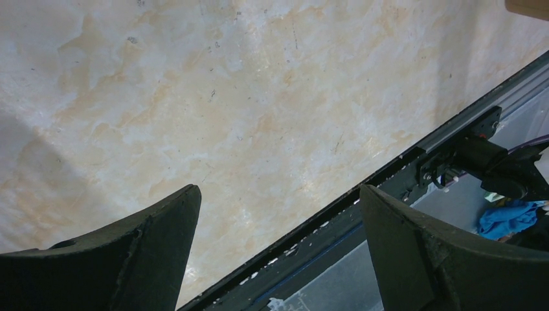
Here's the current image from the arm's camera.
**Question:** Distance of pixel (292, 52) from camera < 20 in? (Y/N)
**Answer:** Y

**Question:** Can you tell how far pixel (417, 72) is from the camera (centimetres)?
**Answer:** 34.7 cm from the camera.

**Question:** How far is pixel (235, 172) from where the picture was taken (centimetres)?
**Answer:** Roughly 28.6 cm.

